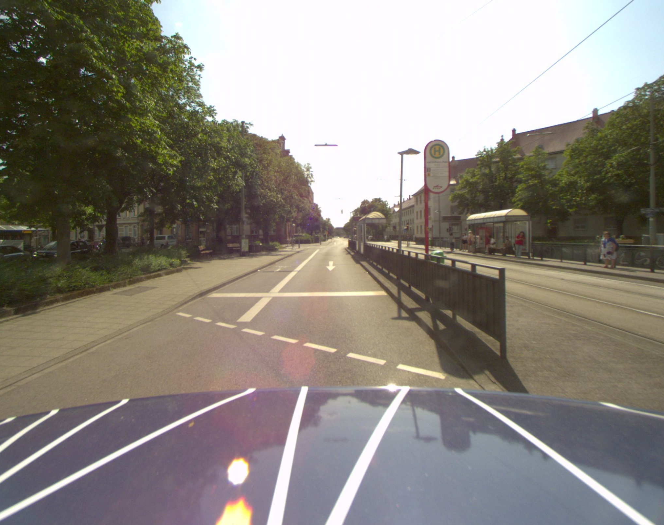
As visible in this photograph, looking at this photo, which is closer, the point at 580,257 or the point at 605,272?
the point at 605,272

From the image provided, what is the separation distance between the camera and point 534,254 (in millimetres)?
18423

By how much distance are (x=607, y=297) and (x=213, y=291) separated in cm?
1072

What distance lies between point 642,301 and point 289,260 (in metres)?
16.8

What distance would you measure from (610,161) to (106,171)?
38.5 metres

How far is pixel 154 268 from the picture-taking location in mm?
10323

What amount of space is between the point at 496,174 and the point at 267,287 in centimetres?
4824

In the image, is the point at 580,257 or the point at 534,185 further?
the point at 534,185

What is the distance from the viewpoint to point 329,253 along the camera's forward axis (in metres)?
28.5

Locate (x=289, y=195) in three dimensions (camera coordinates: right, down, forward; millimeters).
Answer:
(-4510, -6990, 30372)

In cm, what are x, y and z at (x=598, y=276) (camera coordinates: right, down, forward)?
(949, 43, 1178)

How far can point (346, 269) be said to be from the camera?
14589 millimetres

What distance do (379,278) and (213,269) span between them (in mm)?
7979

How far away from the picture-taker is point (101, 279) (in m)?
8.22

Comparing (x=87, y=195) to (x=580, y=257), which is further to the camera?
(x=580, y=257)

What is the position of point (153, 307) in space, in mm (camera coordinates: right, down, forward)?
(-4305, 1087, 6907)

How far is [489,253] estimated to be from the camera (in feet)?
73.2

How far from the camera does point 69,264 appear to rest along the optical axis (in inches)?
367

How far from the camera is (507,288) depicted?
32.0ft

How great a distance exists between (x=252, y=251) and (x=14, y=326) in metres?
21.3

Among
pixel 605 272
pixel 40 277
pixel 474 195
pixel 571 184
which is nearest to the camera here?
pixel 40 277

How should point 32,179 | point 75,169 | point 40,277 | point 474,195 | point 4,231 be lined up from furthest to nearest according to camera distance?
point 474,195 → point 4,231 → point 75,169 → point 32,179 → point 40,277

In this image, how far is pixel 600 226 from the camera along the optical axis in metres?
42.9
